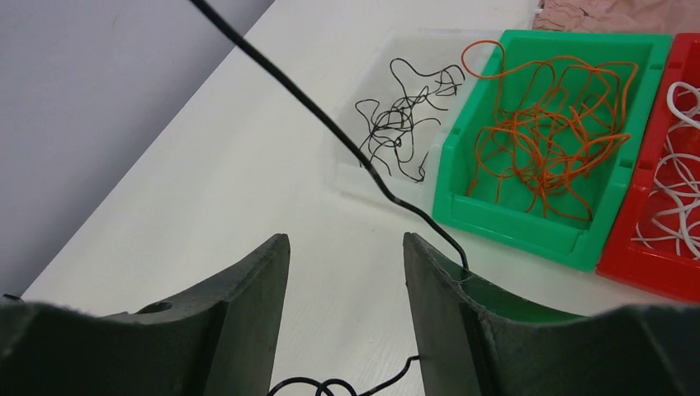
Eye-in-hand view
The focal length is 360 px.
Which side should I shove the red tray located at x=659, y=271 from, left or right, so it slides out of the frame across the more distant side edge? Right.
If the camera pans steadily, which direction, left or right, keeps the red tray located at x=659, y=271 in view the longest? Right.
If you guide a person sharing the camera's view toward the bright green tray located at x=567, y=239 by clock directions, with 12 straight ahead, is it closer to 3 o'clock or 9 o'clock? 3 o'clock.
